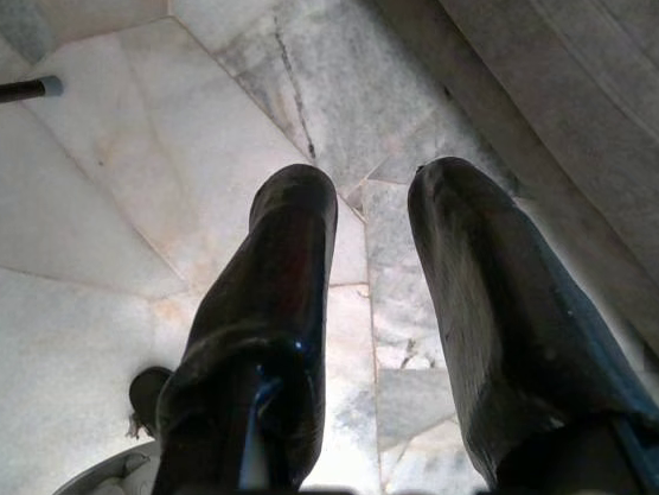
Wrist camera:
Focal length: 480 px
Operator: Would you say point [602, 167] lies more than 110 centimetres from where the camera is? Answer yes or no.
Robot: No
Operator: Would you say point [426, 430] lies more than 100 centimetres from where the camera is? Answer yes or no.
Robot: No
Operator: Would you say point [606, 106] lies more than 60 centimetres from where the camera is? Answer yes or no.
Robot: No
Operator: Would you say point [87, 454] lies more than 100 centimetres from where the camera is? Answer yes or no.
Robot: No
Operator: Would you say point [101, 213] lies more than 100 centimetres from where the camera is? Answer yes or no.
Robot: No
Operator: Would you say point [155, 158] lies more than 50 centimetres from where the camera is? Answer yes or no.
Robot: Yes
